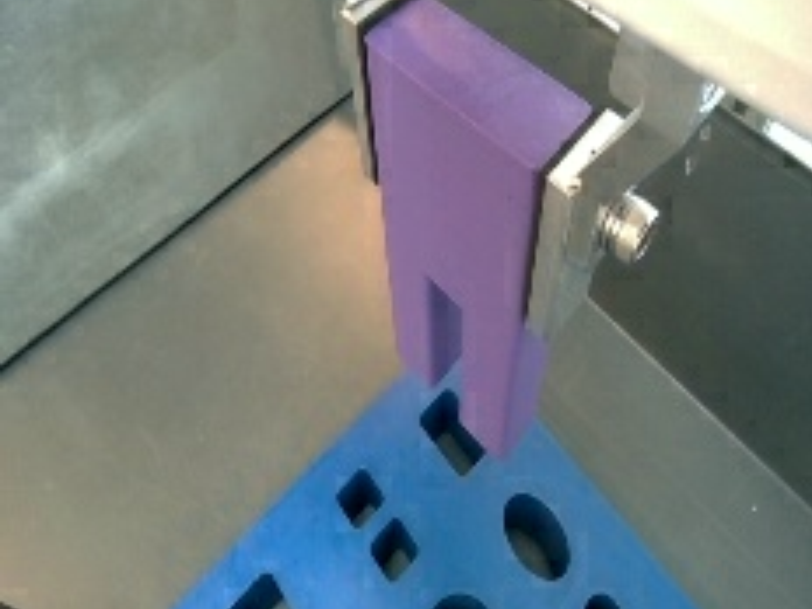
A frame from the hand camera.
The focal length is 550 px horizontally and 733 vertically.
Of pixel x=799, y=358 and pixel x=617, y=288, pixel x=617, y=288 is lower.
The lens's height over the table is 38 centimeters.
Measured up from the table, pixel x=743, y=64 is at 33 centimeters.
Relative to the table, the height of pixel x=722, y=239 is 11 centimeters.
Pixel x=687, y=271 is 8 centimeters above the table.
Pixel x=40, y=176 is 4 centimeters above the table.
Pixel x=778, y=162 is 16 centimeters above the table.
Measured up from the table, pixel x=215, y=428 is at 0 centimeters.
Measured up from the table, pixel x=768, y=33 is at 34 centimeters.
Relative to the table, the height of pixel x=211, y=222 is 0 centimeters.
